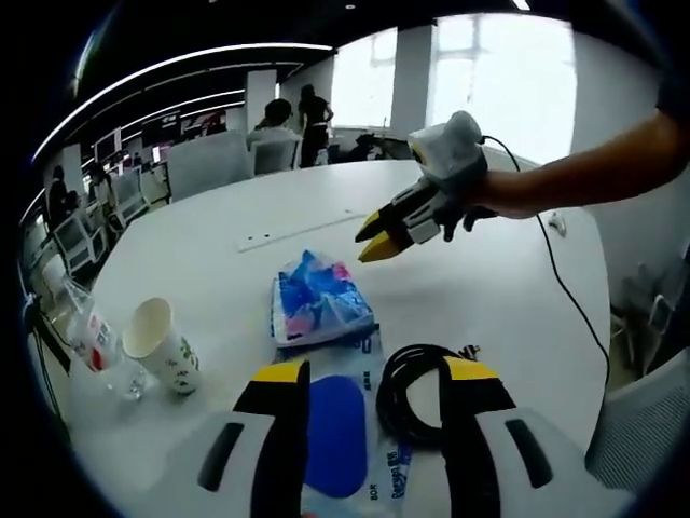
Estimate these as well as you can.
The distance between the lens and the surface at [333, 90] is 332.1 centimetres.
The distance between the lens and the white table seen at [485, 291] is 30.8 centimetres.
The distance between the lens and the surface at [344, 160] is 237.0 centimetres.
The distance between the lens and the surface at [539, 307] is 28.1 centimetres.
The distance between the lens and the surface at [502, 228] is 51.2 centimetres.
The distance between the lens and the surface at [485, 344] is 23.1 centimetres.
